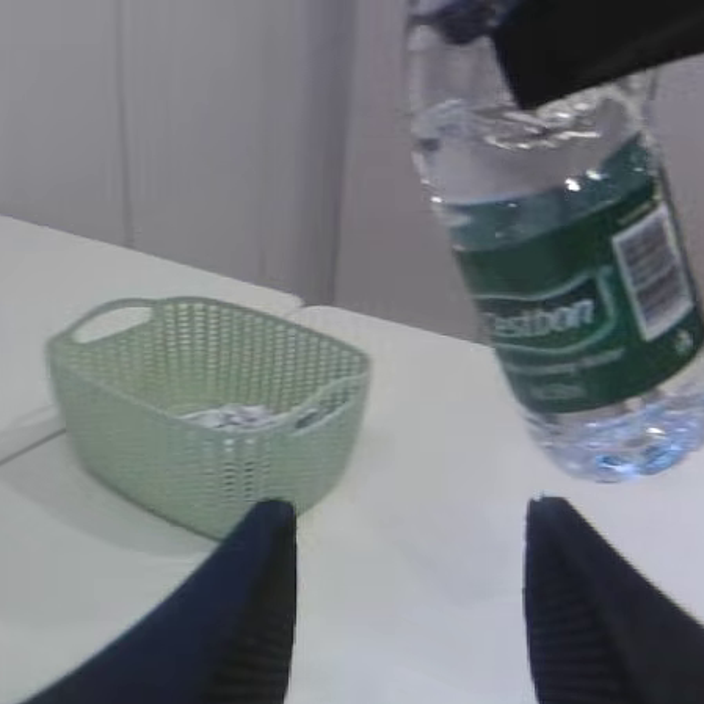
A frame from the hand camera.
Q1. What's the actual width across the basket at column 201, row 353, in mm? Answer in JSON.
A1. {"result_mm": 207}

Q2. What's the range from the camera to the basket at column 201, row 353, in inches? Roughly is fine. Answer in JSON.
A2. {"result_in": 25}

